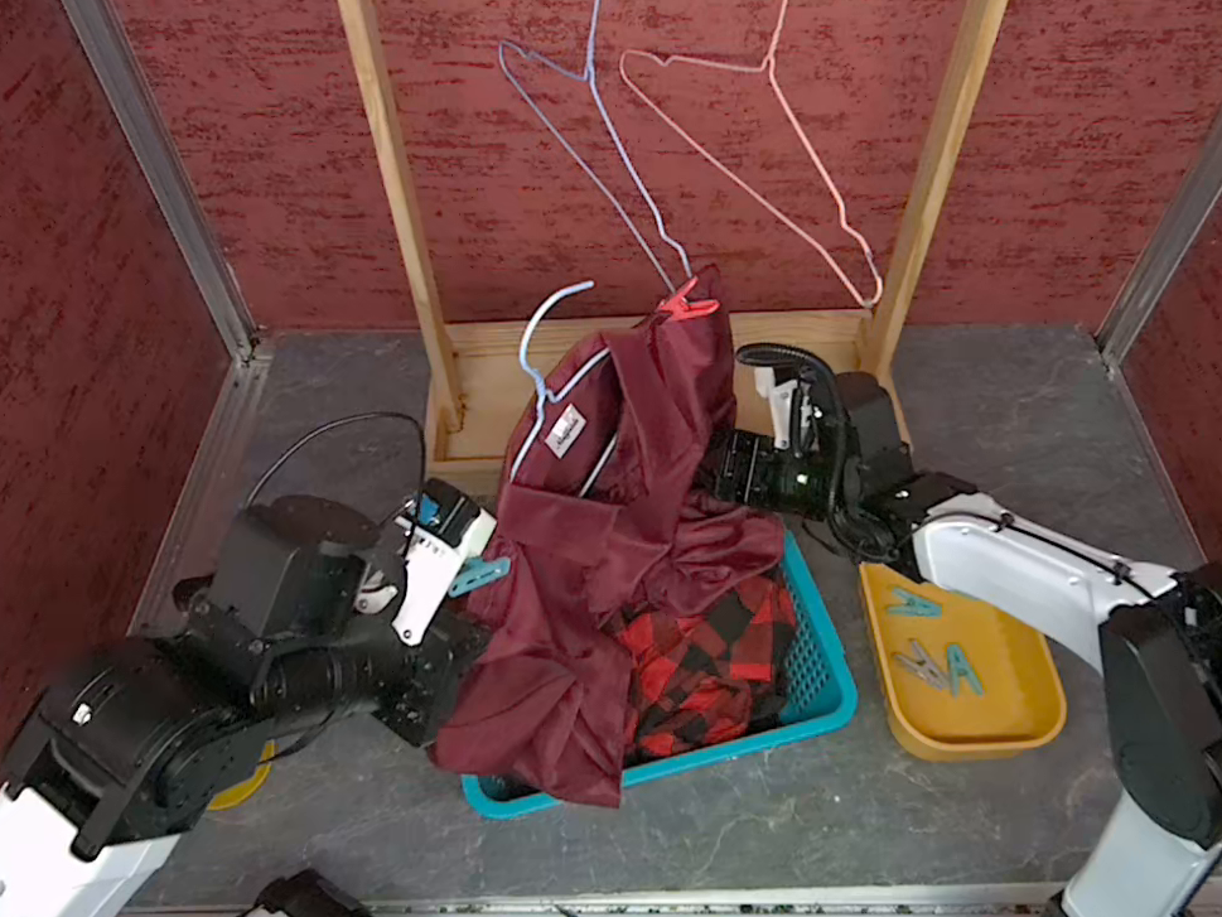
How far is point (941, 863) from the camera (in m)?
0.822
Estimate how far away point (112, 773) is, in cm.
38.7
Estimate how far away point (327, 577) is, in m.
0.451
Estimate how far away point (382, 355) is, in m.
1.216
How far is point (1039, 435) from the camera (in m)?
1.139
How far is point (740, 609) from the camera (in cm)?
83.3
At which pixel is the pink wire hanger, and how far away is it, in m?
(872, 305), 0.785 m
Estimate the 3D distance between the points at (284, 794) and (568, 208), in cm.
70.4
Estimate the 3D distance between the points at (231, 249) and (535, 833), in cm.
80.0
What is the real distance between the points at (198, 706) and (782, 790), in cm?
60.6
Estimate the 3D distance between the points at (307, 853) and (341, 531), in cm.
50.8
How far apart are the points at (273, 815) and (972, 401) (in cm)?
92.1
